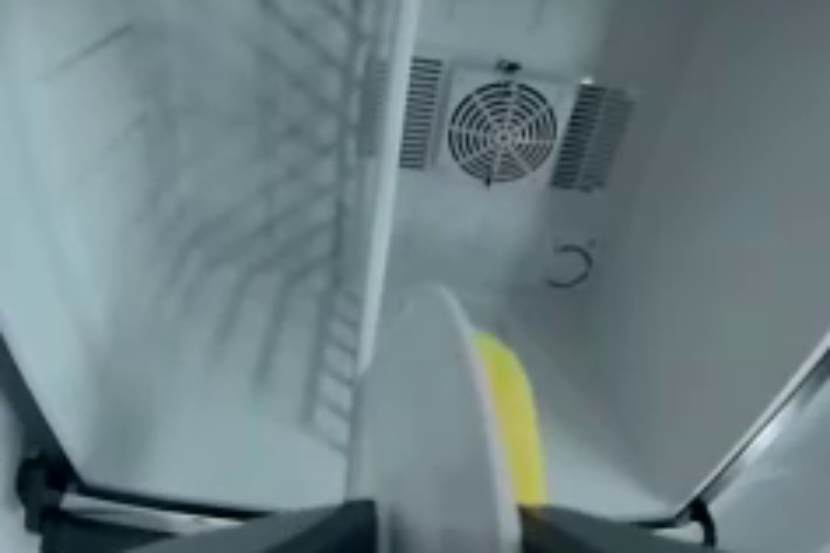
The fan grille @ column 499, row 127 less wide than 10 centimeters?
yes
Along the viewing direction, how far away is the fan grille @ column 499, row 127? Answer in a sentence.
From where the picture was taken, the fan grille @ column 499, row 127 is about 14.0 inches away.
